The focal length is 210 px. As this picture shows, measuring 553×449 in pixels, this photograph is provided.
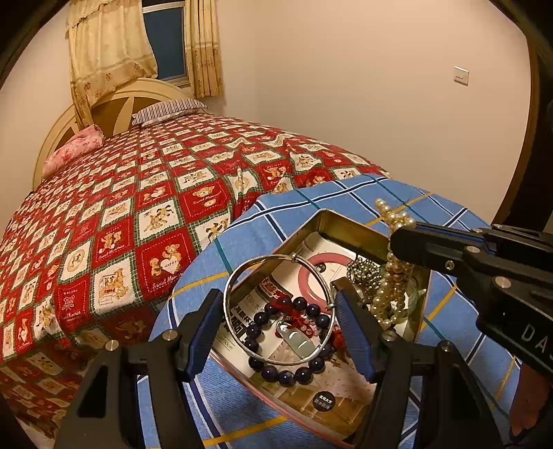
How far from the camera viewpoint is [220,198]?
35.8 cm

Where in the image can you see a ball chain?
(364, 272)

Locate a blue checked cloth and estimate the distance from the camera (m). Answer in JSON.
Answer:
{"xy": [345, 194], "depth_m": 0.341}

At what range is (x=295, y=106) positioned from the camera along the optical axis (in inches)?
64.15

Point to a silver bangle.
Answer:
[238,282]

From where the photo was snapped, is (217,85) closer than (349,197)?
No

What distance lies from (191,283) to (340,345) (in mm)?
165

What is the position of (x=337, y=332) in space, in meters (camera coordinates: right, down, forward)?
(0.051, 0.081, 0.164)

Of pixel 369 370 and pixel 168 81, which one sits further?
pixel 168 81

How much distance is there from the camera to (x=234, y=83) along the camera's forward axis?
1.771 metres

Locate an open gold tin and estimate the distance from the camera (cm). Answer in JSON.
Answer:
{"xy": [349, 233], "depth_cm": 24.5}

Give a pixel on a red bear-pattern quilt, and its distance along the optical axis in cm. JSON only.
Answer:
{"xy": [155, 193], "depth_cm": 38.0}

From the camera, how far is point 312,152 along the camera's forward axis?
0.513 metres

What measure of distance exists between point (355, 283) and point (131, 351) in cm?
19.3

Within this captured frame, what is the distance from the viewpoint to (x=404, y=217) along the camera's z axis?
107 mm

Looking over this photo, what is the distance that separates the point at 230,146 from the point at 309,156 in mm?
274

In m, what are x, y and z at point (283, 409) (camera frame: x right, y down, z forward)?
(0.003, 0.105, 0.100)

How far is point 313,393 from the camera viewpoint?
13.6cm

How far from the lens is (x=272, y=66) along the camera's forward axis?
1.548 meters

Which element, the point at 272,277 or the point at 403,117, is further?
the point at 403,117

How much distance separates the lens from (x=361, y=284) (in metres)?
0.195

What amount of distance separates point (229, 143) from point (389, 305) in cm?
66.5

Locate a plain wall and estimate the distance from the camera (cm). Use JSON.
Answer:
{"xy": [363, 86], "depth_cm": 105.5}
